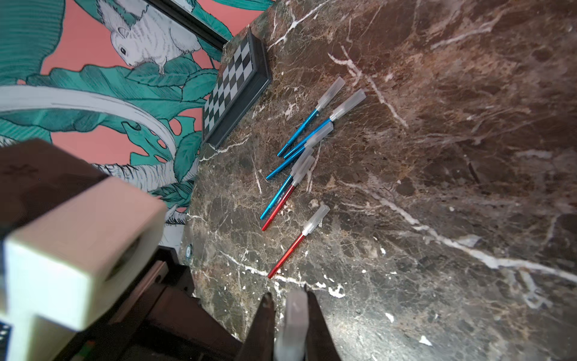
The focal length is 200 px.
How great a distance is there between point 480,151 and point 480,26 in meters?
0.102

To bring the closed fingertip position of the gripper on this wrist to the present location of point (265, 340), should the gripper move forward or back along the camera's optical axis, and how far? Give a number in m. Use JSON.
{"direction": "back", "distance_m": 0.030}

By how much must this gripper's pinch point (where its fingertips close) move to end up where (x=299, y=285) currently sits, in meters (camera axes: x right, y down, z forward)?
(0.018, 0.074, 0.173)

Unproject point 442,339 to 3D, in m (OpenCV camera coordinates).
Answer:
(0.123, 0.112, 0.157)

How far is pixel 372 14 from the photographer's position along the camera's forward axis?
0.253 metres

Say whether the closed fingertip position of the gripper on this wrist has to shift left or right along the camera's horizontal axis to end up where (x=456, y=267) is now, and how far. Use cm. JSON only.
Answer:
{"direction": "right", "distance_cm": 13.4}

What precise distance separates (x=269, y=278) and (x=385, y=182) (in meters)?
0.212

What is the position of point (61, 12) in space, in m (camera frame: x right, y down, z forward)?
(-0.514, -0.369, 0.463)

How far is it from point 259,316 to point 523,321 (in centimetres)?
17.7

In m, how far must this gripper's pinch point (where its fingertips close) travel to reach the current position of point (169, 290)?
0.070

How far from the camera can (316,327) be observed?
0.228ft

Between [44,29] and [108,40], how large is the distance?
4.30 inches

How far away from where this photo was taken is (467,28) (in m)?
0.179

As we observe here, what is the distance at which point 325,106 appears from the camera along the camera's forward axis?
0.284 m

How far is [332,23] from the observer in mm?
303

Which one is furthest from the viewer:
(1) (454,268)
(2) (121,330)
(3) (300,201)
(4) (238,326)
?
(4) (238,326)

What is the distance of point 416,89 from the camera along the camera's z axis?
202 mm

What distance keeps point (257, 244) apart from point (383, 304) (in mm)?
213

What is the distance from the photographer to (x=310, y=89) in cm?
31.5

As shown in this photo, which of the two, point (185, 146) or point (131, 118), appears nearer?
point (131, 118)

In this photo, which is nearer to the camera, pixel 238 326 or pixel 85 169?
pixel 85 169

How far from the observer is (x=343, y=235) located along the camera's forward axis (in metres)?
0.234

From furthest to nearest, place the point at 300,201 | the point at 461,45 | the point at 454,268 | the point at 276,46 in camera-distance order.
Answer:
1. the point at 276,46
2. the point at 300,201
3. the point at 461,45
4. the point at 454,268

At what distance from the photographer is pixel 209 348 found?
103 millimetres

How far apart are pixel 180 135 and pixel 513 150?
2.371 feet

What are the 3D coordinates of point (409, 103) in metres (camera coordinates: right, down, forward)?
(0.125, -0.077, 0.204)

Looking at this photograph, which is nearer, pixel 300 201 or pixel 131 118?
pixel 300 201
